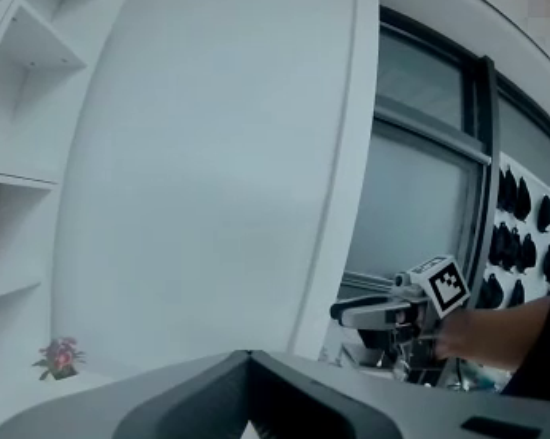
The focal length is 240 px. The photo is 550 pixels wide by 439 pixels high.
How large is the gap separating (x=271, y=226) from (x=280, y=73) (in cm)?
51.5

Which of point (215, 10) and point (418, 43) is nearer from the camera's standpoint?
point (215, 10)

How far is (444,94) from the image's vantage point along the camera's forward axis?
1363 mm

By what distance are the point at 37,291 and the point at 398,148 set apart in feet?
5.268

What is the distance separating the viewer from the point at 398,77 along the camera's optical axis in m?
1.297

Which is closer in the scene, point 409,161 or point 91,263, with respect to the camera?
point 91,263

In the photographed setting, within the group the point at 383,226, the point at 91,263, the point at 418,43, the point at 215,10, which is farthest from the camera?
the point at 418,43

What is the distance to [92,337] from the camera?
651mm

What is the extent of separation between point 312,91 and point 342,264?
584 mm

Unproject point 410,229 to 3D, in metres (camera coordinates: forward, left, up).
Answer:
(1.209, -0.726, -0.051)

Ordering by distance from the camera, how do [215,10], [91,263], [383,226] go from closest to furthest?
[91,263]
[215,10]
[383,226]

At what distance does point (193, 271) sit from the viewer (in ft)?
2.313

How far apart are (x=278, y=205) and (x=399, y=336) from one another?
1.673 ft

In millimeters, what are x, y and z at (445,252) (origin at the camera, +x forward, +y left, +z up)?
(1251, -993, -179)

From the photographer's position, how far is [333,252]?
0.757 metres

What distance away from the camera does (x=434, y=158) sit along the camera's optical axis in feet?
4.074

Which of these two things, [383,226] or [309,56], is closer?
[309,56]

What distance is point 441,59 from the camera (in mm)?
1369

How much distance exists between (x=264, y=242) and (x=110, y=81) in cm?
78.2

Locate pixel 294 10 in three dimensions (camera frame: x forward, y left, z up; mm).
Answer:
(756, -95, 796)

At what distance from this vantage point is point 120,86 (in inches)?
26.33

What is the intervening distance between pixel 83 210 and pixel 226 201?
491 mm

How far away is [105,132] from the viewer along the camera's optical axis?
0.663 m
